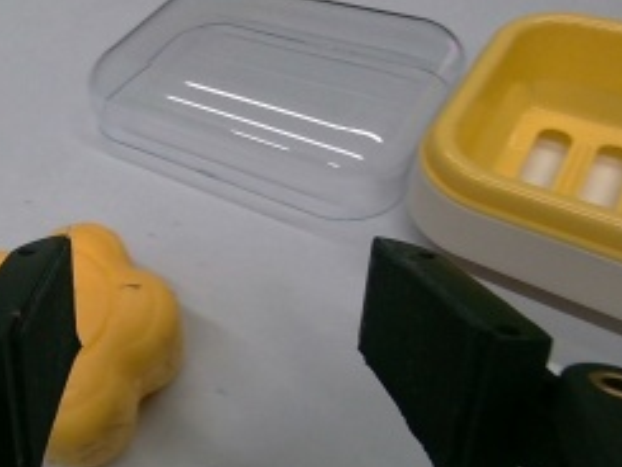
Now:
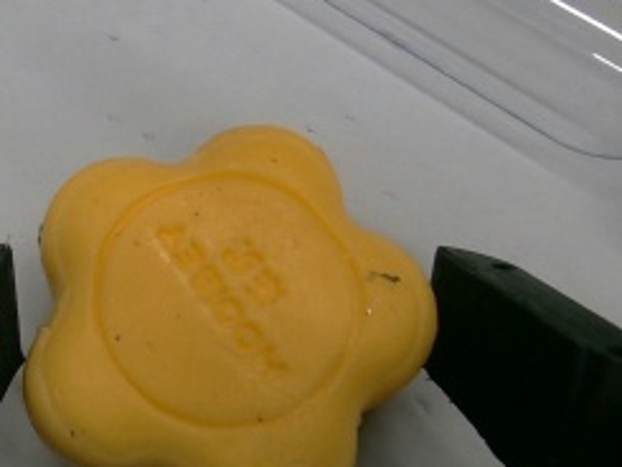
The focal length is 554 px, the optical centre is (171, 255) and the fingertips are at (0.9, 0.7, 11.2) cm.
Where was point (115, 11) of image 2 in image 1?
[29, 183]
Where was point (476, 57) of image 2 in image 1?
[255, 173]
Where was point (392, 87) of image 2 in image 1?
[204, 200]
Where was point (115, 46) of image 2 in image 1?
[28, 205]
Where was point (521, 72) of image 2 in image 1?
[282, 177]
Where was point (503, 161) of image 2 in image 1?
[278, 232]
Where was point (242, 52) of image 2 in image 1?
[108, 196]
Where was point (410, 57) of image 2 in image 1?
[217, 181]
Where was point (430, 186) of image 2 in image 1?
[228, 255]
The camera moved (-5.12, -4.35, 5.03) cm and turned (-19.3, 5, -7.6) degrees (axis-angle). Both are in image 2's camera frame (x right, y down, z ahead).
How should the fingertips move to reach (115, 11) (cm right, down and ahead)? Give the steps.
Match in image 1: (29, 183)
Lens distortion: small
Corrected for the turn = (29, 183) rotated by (19.3, -5, 7.6) degrees = (-18, -54)
Parallax in x = -18 − 115 = -133 px
Pixels from centre = -18 − 171 = -189 px
Depth = (focal length × move right − pixels from centre × move ahead) ÷ parallax = (554 × (-5.12) − (-189) × 5.03) ÷ (-133) = (-2836.48 − (-950.67)) ÷ (-133) = -1885.81 ÷ (-133) = 14.2 cm
Right of the camera = (x − centre x) × depth ÷ focal length = (115 − 171) × 14.2 ÷ 554 = -1.4 cm
Down from the camera = (y − centre y) × depth ÷ focal length = (11 − 255) × 14.2 ÷ 554 = -6.3 cm
From the fingertips = (right, down, depth) − fingertips = (-1.4, -6.3, 14.2) − (0.9, 0.7, 11.2) = (-2.3, -7.0, 3.0) cm
Is that point where the fingertips would close? no
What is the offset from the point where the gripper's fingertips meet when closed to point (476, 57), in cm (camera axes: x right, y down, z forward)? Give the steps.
Match in image 1: (255, 173)
Lens distortion: small
Corrected for the turn = (255, 173) rotated by (19.3, -5, 7.6) degrees = (237, -23)
Parallax in x = 237 − 476 = -239 px
Pixels from centre = 237 − 171 = 66 px
Depth = (focal length × move right − pixels from centre × move ahead) ÷ parallax = (554 × (-5.12) − 66 × 5.03) ÷ (-239) = (-2836.48 − 331.98) ÷ (-239) = -3168.46 ÷ (-239) = 13.3 cm
Right of the camera = (x − centre x) × depth ÷ focal length = (476 − 171) × 13.3 ÷ 554 = 7.3 cm
Down from the camera = (y − centre y) × depth ÷ focal length = (57 − 255) × 13.3 ÷ 554 = -4.8 cm
From the fingertips = (right, down, depth) − fingertips = (7.3, -4.8, 13.3) − (0.9, 0.7, 11.2) = (6.4, -5.5, 2.1) cm
Is that point where the fingertips would close? no
